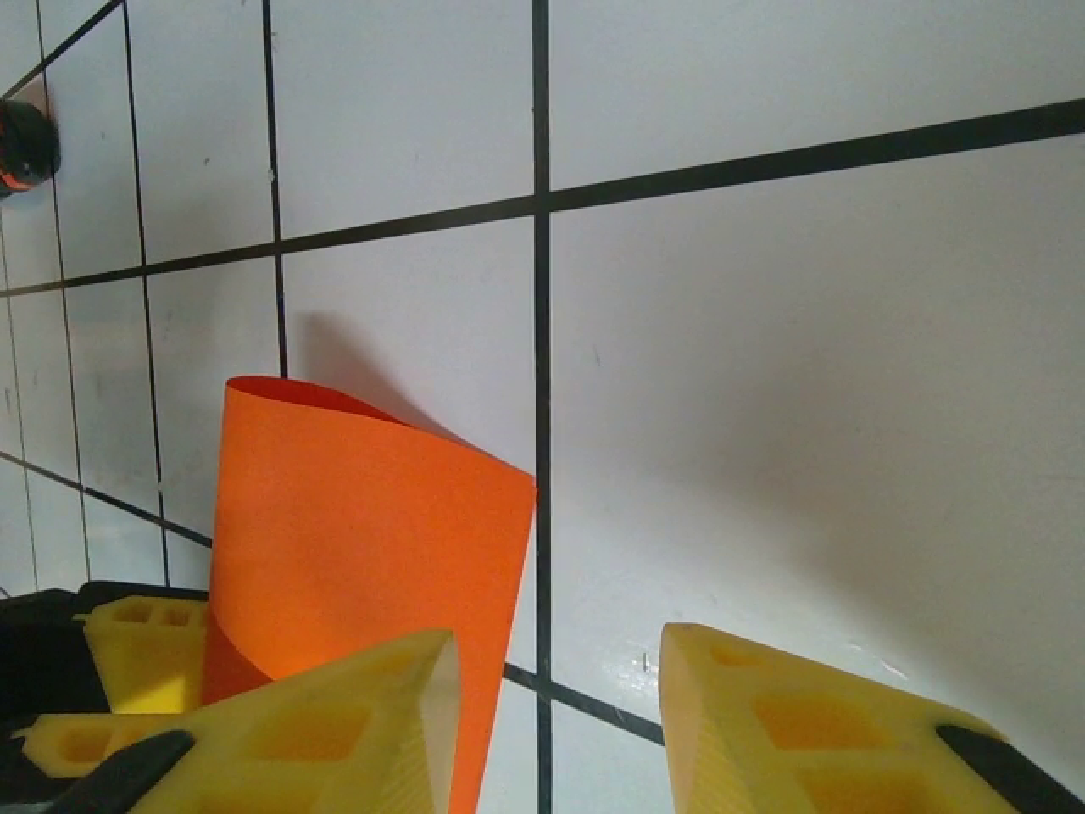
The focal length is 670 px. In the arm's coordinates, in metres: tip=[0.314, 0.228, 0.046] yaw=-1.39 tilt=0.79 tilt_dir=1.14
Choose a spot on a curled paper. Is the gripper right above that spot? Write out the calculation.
Curled paper: at (363, 526)
Where the gripper would land: (680, 597)
Gap right in the picture ≈ -0.075 m
Gap up in the picture ≈ 0.007 m
Picture right, in the arm's axes = (cos(yaw), sin(yaw)) = (cos(-1.39), sin(-1.39)) = (0.180, -0.984)
Picture up, in the arm's axes = (-sin(yaw), cos(yaw)) = (0.984, 0.180)
Move = gap right × picture right + gap up × picture up = -0.075 × (0.180, -0.984) + 0.007 × (0.984, 0.180) = (-0.007, 0.075) m
Target = tip + move = (0.314, 0.228) + (-0.007, 0.075) = (0.307, 0.303) m
Length of the move = √((-0.007)² + 0.075²) = 0.075 m
Lined up (within 0.02 m)? 0.075 ≥ 0.02, so no
